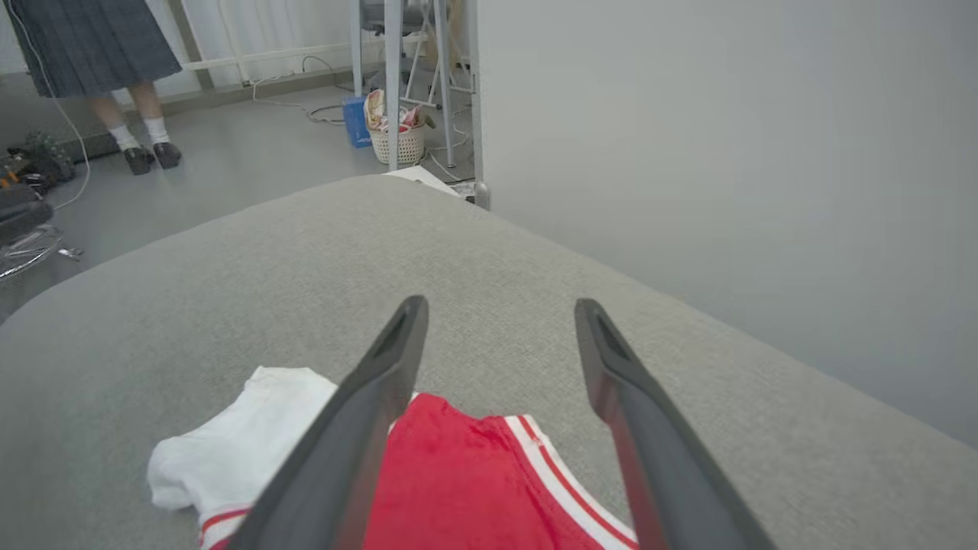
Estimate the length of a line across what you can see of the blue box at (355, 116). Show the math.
Actual size ≈ 21.4 cm
Endpoints: (353, 97), (359, 147)
Size in the image = √((359 - 353)² + (147 - 97)²) = 50 px
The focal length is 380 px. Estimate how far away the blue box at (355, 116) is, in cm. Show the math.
Depth = focal length × actual size / size in the image = 380 × 21.4 / 50 = 162.6 cm
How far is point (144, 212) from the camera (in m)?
1.32
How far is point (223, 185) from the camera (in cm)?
148.6
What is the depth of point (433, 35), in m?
2.40
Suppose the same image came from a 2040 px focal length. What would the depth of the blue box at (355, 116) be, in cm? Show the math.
Depth = focal length × actual size / size in the image = 2040 × 21.4 / 50 = 873.1 cm
